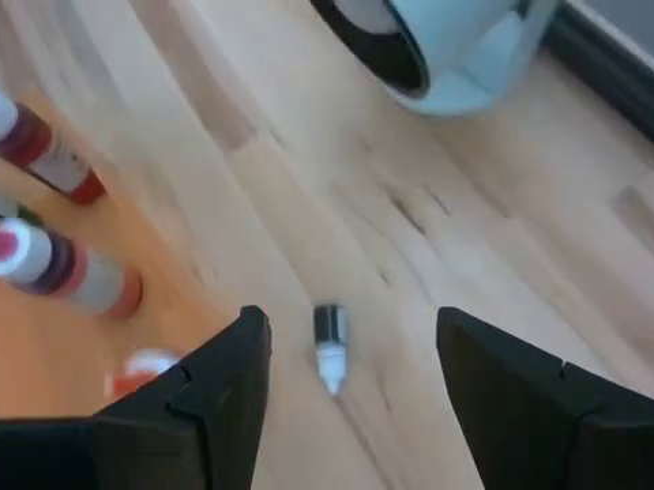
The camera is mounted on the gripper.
How far is the red-topped bottle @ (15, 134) from the fingertips along the camera's axes (x right, y down, z forward)? Express x, y, z in inches as the signed offset from the fingertips to it. (-7.2, -3.4, 5.7)
